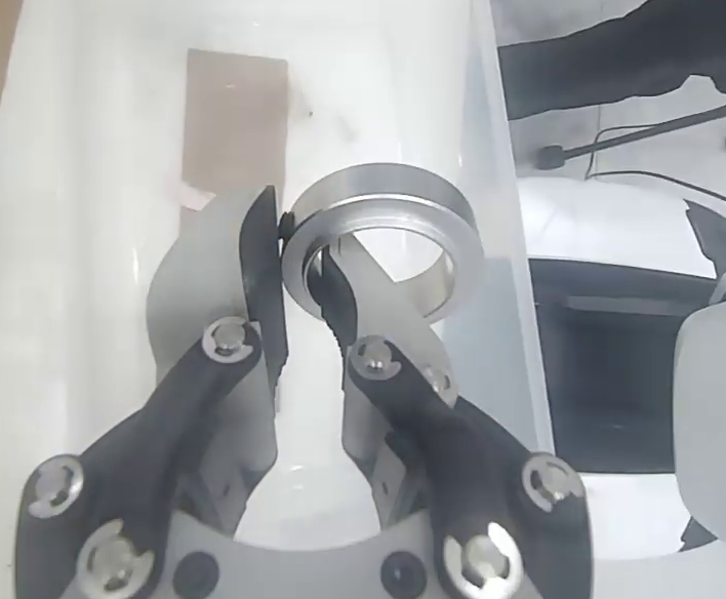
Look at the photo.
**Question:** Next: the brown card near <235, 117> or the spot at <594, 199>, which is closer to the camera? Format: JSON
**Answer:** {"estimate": "brown card near <235, 117>"}

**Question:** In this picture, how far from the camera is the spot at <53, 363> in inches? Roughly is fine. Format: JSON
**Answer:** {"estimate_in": 10}

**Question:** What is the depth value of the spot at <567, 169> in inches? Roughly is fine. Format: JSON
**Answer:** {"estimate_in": 47}

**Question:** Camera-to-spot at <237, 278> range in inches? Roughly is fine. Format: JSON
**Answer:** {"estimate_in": 4}

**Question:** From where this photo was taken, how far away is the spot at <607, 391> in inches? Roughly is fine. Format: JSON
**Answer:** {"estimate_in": 31}

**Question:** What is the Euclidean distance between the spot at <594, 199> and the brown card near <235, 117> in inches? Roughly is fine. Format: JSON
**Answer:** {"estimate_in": 27}

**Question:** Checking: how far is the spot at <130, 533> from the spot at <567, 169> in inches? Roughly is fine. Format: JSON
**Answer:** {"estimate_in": 51}

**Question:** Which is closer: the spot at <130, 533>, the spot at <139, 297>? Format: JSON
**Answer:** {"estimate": "spot at <130, 533>"}

